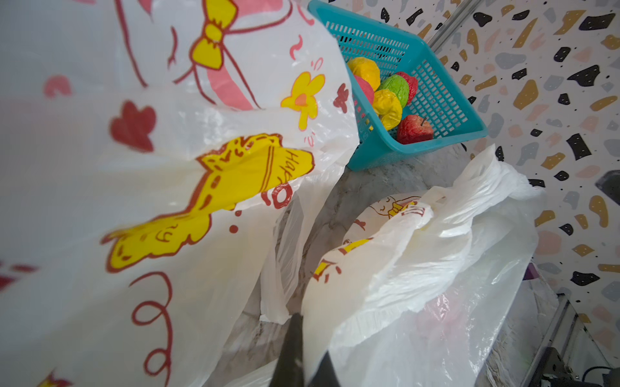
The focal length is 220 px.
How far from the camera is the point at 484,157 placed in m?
0.156

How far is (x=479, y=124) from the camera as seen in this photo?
1.455ft

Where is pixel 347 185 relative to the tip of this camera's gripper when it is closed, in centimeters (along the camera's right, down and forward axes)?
(6.5, -7.1, 25.0)

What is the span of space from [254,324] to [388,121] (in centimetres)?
37.3

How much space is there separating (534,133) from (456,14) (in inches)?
14.32

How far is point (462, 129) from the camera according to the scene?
46.5 centimetres

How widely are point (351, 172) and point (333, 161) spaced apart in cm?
18.9

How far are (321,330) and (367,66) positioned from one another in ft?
1.376

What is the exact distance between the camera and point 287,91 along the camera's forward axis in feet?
0.431

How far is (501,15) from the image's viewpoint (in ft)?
1.805

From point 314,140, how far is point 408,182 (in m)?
0.328

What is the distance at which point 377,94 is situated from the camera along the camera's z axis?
39.5 cm

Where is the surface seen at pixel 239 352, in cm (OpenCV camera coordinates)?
(-6.1, 12.9, 19.6)

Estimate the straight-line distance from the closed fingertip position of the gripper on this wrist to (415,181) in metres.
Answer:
0.416

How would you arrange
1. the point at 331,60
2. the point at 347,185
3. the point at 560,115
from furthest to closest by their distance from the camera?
the point at 560,115
the point at 347,185
the point at 331,60

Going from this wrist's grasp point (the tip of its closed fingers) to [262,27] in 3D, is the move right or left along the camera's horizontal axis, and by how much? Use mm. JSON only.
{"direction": "left", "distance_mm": 21}

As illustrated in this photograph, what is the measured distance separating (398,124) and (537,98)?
38.4 centimetres

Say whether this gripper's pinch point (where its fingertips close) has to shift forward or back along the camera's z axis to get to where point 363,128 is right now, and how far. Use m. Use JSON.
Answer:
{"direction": "forward", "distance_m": 0.196}

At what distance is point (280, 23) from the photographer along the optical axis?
0.108 meters

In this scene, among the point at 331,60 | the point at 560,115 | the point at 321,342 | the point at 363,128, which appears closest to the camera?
the point at 321,342

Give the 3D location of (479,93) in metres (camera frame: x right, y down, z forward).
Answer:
(0.486, -0.283, 0.612)

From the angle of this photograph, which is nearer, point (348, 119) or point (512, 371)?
point (348, 119)

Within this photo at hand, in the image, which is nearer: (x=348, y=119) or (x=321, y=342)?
(x=321, y=342)

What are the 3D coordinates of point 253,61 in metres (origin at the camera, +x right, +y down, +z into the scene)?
(-0.026, -0.064, 0.107)

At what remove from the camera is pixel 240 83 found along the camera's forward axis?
0.106 m

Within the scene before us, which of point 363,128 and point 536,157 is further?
point 536,157

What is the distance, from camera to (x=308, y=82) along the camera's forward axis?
5.44 inches
